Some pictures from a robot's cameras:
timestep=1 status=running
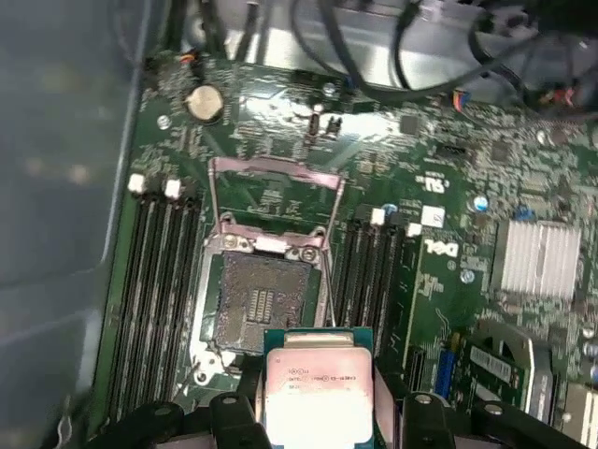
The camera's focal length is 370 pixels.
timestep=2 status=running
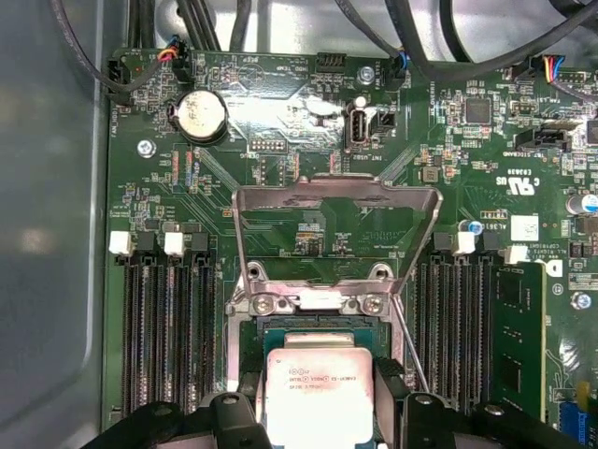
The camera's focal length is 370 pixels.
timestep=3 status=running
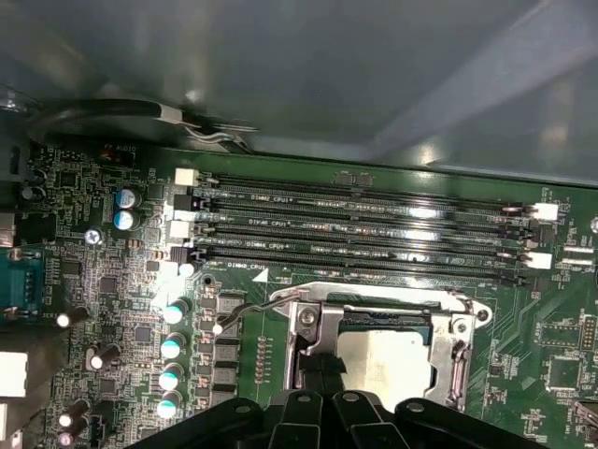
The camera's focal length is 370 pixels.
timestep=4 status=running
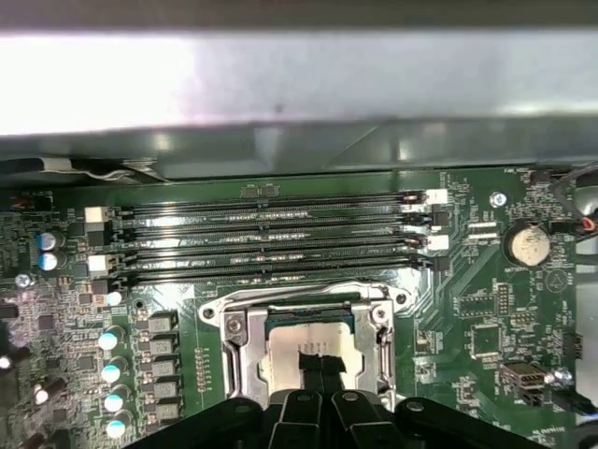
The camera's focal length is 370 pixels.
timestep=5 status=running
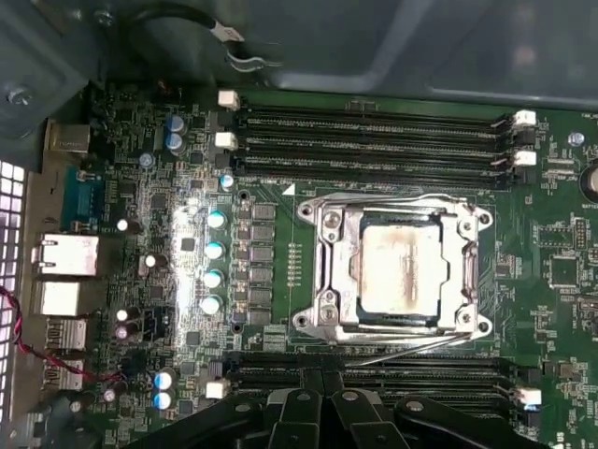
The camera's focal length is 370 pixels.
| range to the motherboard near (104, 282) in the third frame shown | 16 cm. |
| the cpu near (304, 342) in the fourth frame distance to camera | 18 cm. |
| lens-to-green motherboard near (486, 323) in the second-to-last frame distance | 19 cm. |
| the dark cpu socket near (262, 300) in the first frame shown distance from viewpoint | 22 cm. |
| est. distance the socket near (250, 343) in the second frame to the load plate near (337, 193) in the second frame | 7 cm. |
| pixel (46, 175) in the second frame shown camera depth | 12 cm. |
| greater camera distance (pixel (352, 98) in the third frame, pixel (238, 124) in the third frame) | Pixel (238, 124) in the third frame. |
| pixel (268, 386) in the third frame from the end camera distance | 17 cm. |
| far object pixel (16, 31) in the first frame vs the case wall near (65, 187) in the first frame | The case wall near (65, 187) in the first frame. |
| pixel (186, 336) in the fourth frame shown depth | 18 cm. |
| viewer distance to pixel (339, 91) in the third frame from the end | 9 cm. |
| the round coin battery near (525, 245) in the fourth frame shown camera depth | 18 cm. |
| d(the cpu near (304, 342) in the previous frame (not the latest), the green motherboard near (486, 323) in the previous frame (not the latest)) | 10 cm. |
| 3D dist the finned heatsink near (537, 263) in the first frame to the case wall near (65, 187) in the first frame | 26 cm. |
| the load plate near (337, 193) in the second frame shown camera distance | 16 cm. |
